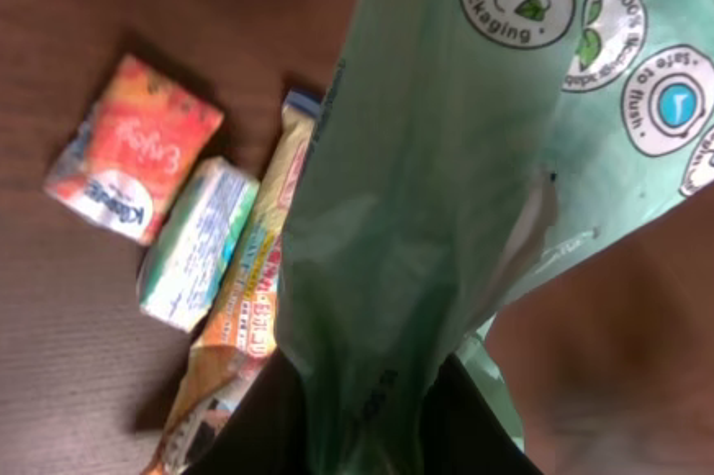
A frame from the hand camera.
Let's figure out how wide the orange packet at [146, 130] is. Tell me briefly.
50 mm wide.
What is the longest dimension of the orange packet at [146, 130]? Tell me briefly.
close to 74 mm
